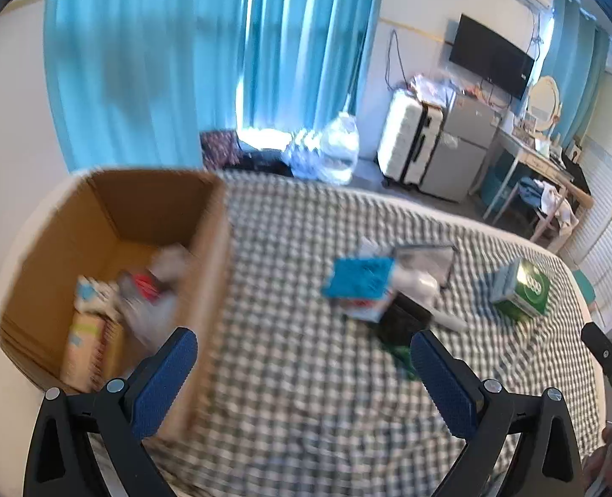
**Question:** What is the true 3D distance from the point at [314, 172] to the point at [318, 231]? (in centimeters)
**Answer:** approximately 127.7 centimetres

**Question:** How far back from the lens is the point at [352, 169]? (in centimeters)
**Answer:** approximately 165.3 centimetres

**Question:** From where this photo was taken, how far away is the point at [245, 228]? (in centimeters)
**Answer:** approximately 43.6 centimetres

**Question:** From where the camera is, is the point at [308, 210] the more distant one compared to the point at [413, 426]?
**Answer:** yes

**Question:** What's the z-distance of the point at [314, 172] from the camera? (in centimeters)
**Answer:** approximately 163.8 centimetres

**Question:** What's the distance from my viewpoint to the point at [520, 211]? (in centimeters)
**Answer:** approximately 147.5 centimetres

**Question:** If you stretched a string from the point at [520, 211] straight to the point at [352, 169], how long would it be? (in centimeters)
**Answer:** approximately 137.4 centimetres

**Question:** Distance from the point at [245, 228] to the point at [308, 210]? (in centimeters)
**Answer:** approximately 11.8 centimetres

